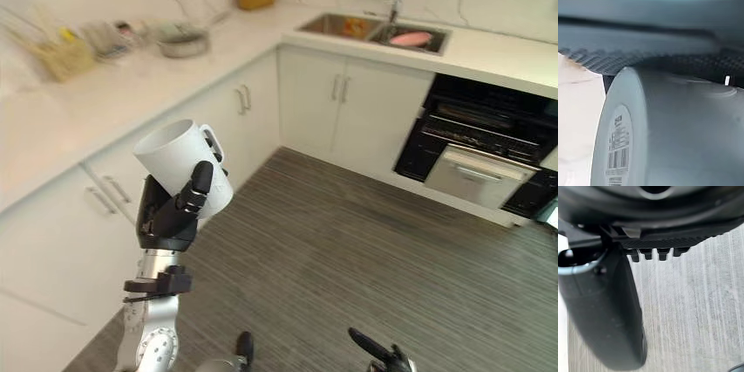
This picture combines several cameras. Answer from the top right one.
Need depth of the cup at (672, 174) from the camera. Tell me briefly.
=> The cup at (672, 174) lies at roughly 2.5 inches from the camera.
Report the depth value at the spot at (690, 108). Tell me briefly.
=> Seen from the camera, the spot at (690, 108) lies at a depth of 2.8 inches.
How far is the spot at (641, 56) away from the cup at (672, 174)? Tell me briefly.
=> Taking depth into account, the spot at (641, 56) and the cup at (672, 174) are 1.3 inches apart.
